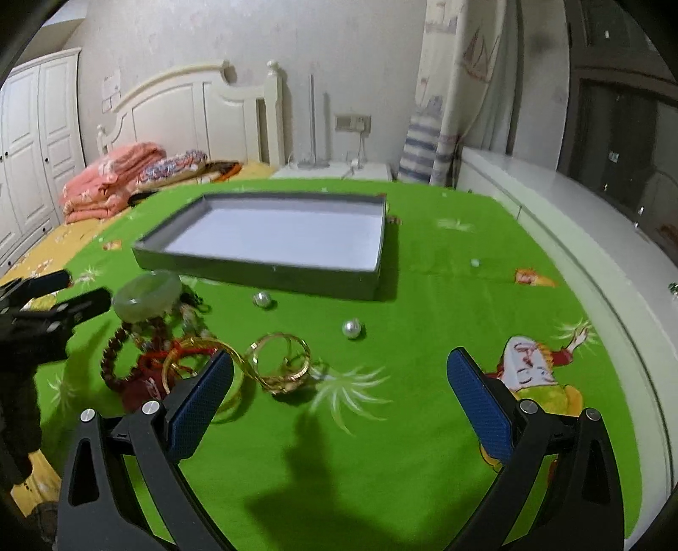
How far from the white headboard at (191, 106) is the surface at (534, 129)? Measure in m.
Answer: Approx. 1.61 m
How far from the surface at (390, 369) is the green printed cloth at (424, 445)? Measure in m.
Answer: Approx. 0.06 m
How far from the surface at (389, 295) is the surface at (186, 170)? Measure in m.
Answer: Approx. 1.09 m
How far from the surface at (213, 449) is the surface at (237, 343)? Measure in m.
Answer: Approx. 0.08 m
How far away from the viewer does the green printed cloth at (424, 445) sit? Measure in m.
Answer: Approx. 0.12 m
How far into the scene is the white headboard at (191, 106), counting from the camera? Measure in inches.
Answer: Approx. 41 in
